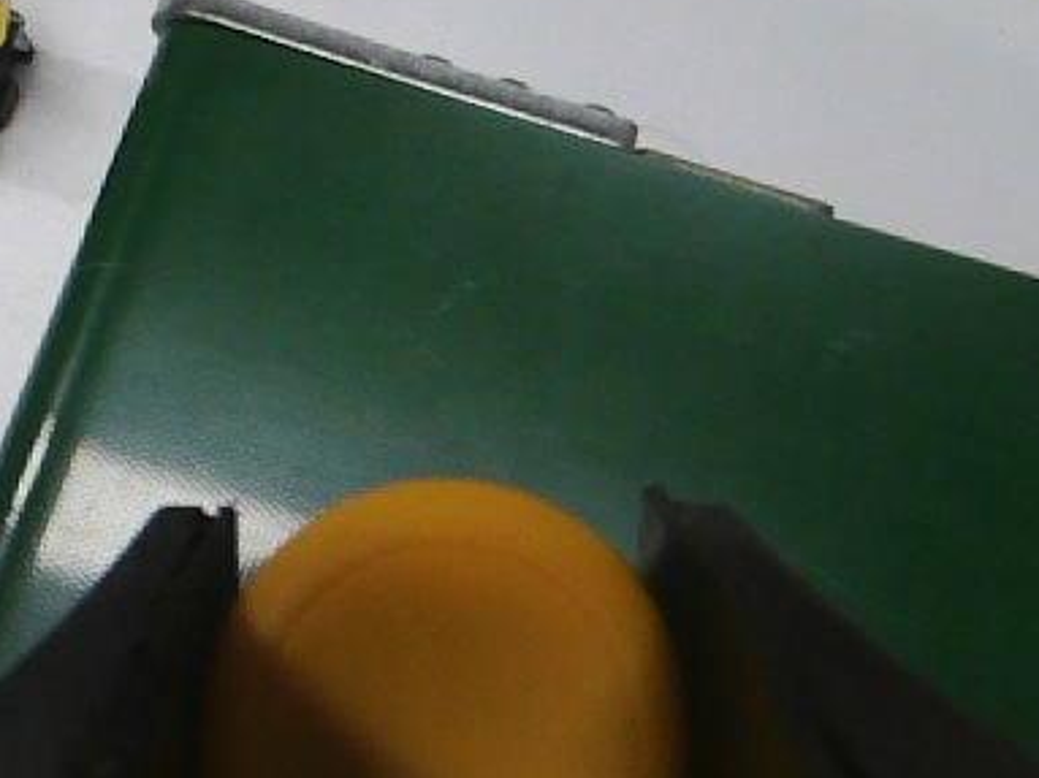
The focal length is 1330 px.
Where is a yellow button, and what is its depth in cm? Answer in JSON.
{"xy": [446, 768], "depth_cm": 10.2}
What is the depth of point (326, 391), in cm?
20.0
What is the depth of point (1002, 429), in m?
0.202
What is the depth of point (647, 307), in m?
0.205
